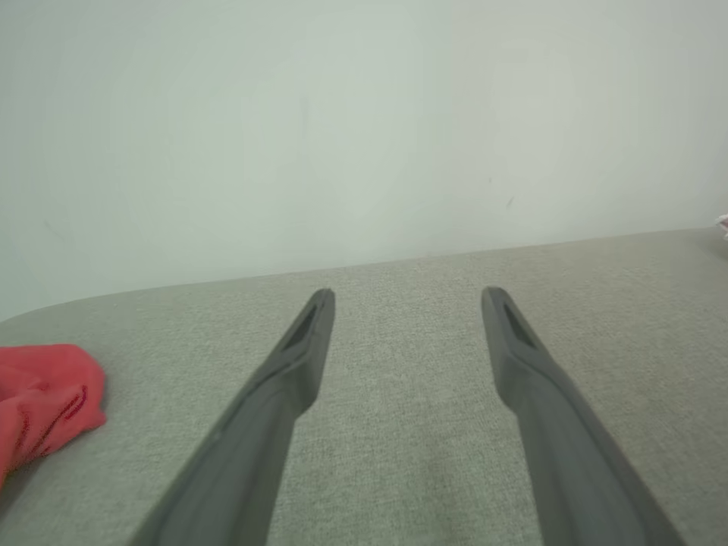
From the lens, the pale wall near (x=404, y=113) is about 17.7 inches away.
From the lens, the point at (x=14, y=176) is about 17.1 inches away.
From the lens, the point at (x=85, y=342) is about 11.0 inches away.
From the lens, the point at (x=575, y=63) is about 17.5 inches away.
